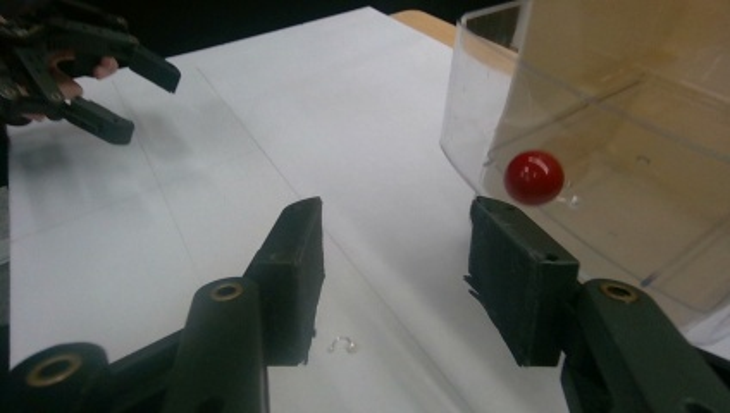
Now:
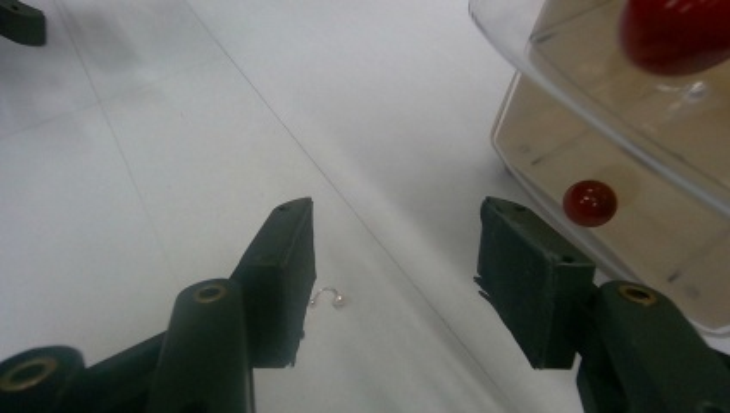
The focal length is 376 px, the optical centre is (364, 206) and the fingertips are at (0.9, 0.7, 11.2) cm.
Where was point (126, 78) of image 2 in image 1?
[180, 166]
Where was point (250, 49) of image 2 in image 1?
[278, 143]
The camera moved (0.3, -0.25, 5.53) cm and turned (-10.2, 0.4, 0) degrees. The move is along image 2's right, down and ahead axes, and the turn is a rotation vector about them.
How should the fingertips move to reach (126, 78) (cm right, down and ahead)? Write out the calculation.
Same point in image 1: (180, 166)
Lens distortion: small
With the camera's turn undone = (180, 166) rotated by (10.2, -0.4, 0) degrees = (170, 96)
Parallax in x = 170 - 126 = 44 px
Pixels from centre = 170 - 364 = -194 px
Depth = (focal length · move right - pixels from centre · move ahead) / parallax = (376 · 0.3 - (-194) · 5.53) / 44 = (112.8 - (-1072.82)) / 44 = 1185.62 / 44 = 26.9 cm
Right of the camera ≈ -17.3 cm
Down from the camera ≈ -9.2 cm
Offset = (right, down, depth) - fingertips = (-17.3, -9.2, 26.9) - (0.9, 0.7, 11.2) = (-18.2, -9.9, 15.7) cm
Would closing now pinch that exact spot? no
